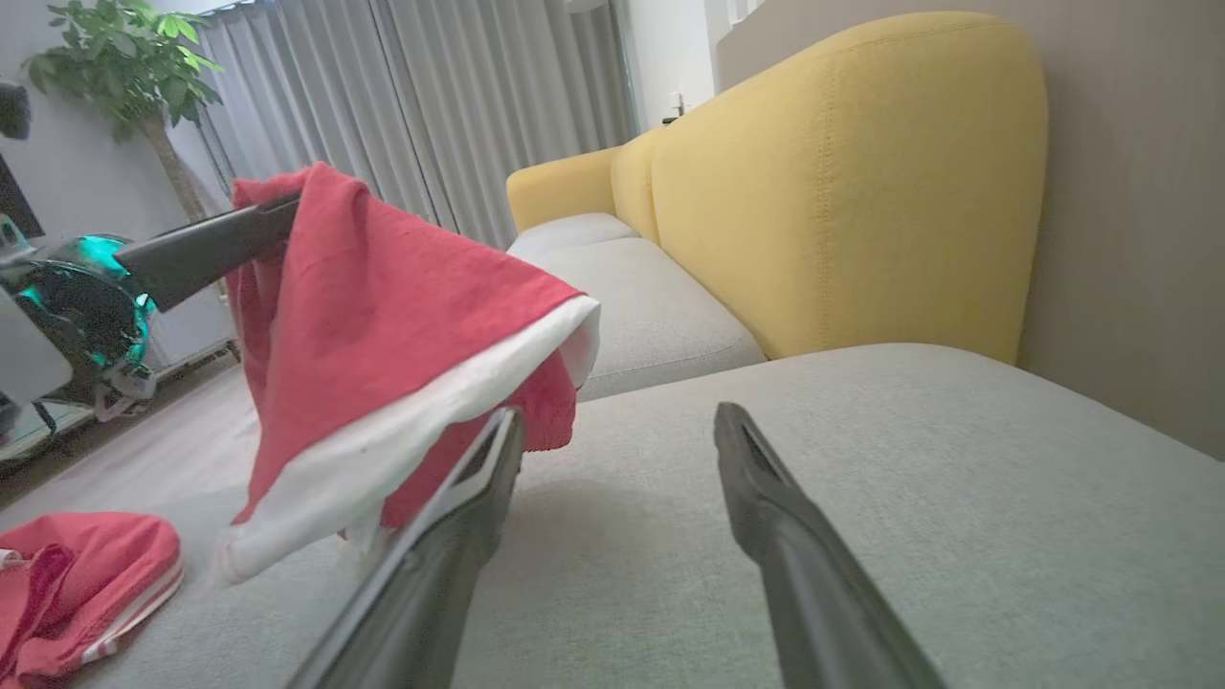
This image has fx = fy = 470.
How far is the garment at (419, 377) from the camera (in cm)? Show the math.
Actual size ≈ 15.1 cm
Opposite edges: (245, 371), (581, 383)
Apparent size = √((581 − 245)² + (383 − 371)²) = 336 px
Depth = focal length × actual size ÷ apparent size = 470 × 15.1 ÷ 336 = 21.1 cm
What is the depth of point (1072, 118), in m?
0.505
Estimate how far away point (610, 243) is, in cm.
146.7
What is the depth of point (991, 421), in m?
0.320
